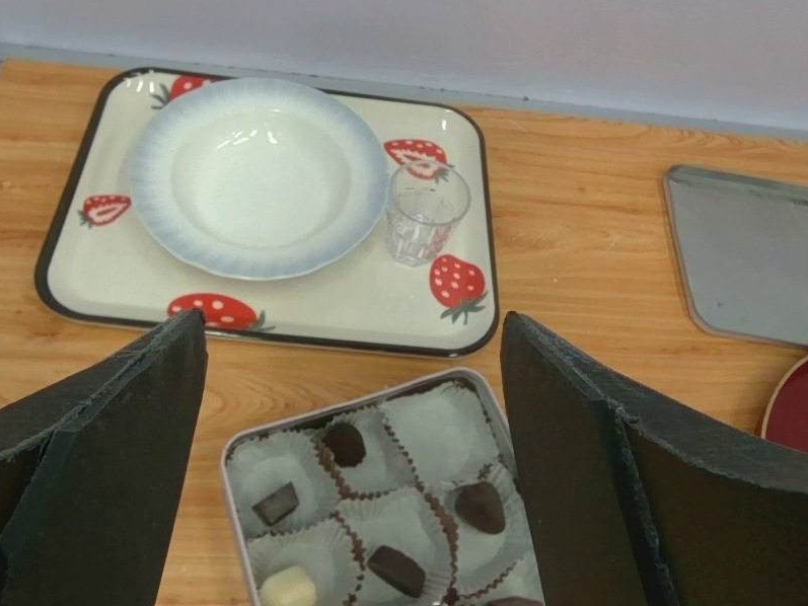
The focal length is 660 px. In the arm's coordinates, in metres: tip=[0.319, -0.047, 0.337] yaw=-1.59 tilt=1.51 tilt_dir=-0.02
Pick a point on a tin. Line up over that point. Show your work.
Tin: pixel (227, 478)
Where the gripper would land: (286, 575)
Gap right in the picture ≈ -0.041 m
Gap up in the picture ≈ 0.049 m
Picture right, in the arm's axes = (cos(yaw), sin(yaw)) = (cos(-1.59), sin(-1.59)) = (-0.019, -1.000)
Picture up, in the arm's axes = (-sin(yaw), cos(yaw)) = (1.000, -0.019)
Move = gap right × picture right + gap up × picture up = -0.041 × (-0.019, -1.000) + 0.049 × (1.000, -0.019) = (0.050, 0.040) m
Goal = tip + move = (0.319, -0.047) + (0.050, 0.040) = (0.369, -0.007) m
Length of the move = √(0.050² + 0.040²) = 0.064 m
Lined up to begin with (within 0.02 m)? 0.064 ≥ 0.02, so no
